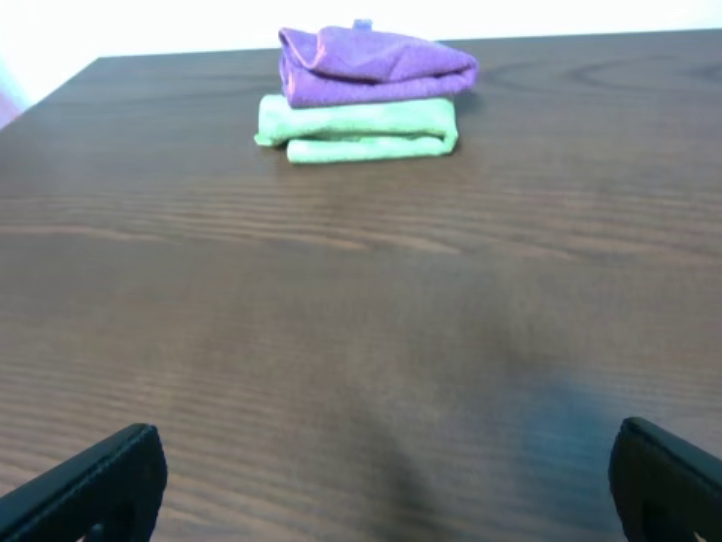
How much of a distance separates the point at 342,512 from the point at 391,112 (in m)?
0.287

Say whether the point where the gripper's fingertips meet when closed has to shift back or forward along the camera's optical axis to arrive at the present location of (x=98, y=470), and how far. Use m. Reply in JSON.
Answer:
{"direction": "back", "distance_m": 0.017}

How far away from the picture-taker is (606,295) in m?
0.274

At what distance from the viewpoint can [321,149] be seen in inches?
15.77

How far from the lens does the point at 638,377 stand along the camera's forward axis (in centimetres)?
23.7

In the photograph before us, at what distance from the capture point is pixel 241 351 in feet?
0.938

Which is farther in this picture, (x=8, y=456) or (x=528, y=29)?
(x=528, y=29)

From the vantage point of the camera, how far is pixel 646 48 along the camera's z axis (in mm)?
478

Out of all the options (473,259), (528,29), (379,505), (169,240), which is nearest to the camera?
(379,505)

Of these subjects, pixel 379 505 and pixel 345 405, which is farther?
pixel 345 405

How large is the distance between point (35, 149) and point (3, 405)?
0.324 m

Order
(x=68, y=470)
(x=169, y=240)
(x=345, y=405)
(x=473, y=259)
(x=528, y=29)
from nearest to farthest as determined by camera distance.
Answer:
(x=68, y=470) < (x=345, y=405) < (x=473, y=259) < (x=169, y=240) < (x=528, y=29)

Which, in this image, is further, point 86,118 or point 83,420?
point 86,118

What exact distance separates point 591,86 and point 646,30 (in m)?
0.145

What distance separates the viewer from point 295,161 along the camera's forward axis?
0.408 m

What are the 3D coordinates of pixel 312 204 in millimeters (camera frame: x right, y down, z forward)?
(-37, -51, 376)

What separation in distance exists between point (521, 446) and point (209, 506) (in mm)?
146

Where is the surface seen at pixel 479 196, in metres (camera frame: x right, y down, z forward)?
(0.086, -0.054, 0.353)

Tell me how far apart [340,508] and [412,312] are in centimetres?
11.5

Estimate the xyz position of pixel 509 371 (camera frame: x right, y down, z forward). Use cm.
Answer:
(7.7, 5.2, 25.1)

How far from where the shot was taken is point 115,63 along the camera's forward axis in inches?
25.67

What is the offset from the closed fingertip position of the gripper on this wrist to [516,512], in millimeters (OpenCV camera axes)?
(64, 69, 108)

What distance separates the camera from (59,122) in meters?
0.544

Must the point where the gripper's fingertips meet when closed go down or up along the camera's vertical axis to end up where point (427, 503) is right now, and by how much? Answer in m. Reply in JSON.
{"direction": "down", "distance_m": 0.068}

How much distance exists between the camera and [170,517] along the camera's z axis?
0.225m

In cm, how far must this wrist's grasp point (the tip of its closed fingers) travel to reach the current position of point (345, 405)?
16.0

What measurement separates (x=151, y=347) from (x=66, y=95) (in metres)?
0.456
